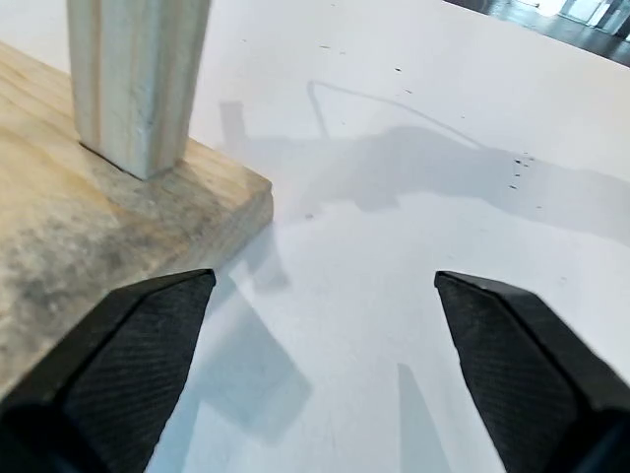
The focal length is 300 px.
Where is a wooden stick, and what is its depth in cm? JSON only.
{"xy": [134, 48], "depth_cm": 9.6}
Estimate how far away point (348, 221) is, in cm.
16.0
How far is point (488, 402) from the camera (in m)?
0.07
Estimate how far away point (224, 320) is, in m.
0.12
